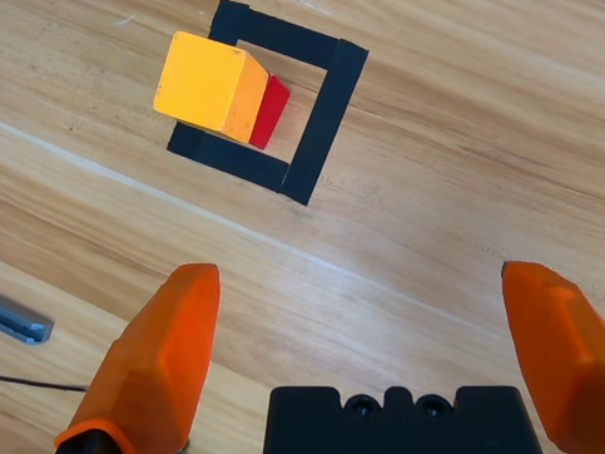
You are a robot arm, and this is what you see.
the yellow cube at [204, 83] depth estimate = 243 mm
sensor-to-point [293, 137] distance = 315 mm
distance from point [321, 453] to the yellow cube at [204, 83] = 206 mm
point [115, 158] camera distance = 344 mm
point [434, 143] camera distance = 295 mm
